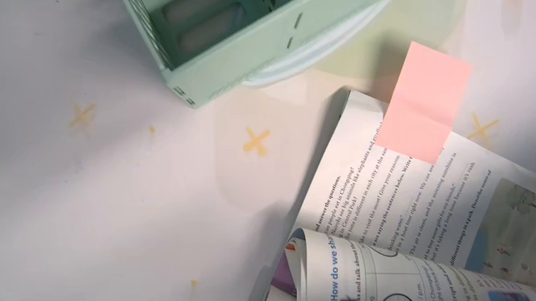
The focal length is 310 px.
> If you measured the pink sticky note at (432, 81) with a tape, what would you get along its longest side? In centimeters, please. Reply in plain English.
It comes to about 8.4 centimetres.
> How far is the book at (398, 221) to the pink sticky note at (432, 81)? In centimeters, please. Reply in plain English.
That's roughly 11.0 centimetres.
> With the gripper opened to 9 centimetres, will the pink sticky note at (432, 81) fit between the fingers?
Yep.
